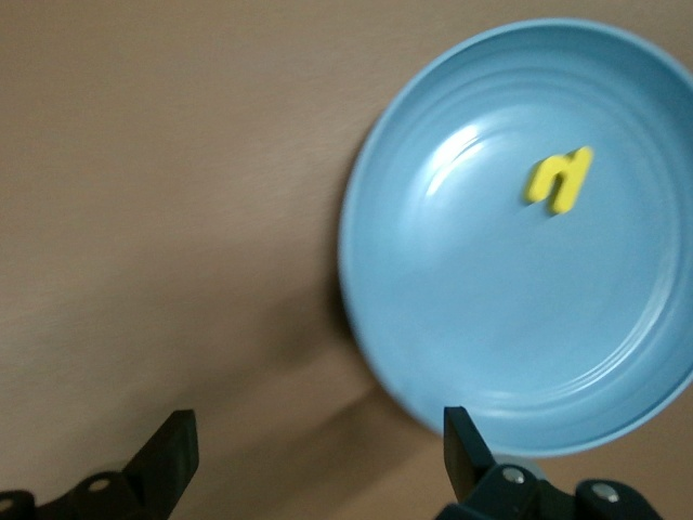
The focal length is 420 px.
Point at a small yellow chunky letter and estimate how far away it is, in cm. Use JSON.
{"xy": [561, 179], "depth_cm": 20.2}
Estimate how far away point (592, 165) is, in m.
0.210
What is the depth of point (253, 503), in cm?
20.3
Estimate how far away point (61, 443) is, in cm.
18.8
